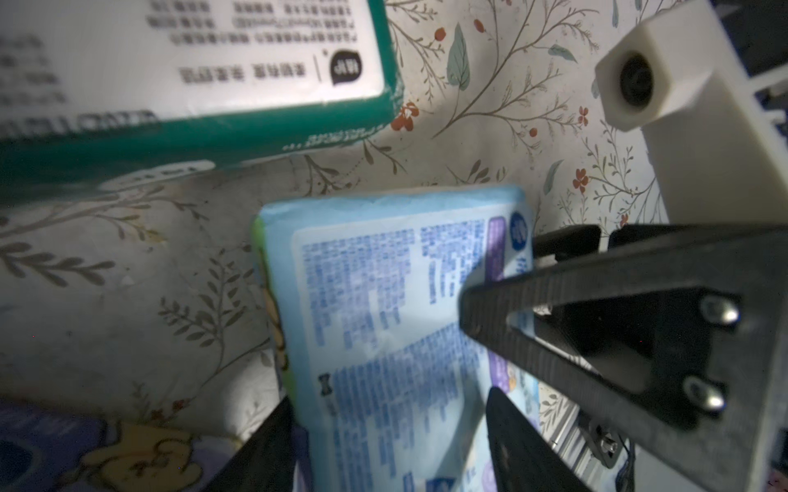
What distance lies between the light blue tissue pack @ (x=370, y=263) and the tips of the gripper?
5.1 cm

